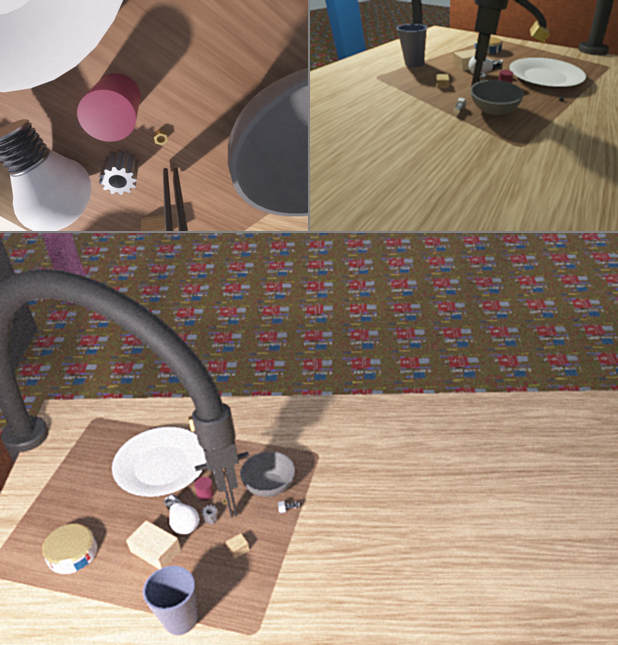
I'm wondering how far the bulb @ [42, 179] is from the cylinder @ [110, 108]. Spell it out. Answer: Seven centimetres
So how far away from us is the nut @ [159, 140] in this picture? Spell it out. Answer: Fourteen centimetres
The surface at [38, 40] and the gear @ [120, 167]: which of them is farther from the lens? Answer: The gear @ [120, 167]
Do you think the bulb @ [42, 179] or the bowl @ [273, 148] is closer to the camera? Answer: The bulb
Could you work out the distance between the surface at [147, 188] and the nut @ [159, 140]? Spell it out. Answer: Six centimetres
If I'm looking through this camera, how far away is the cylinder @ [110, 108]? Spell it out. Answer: Ten centimetres
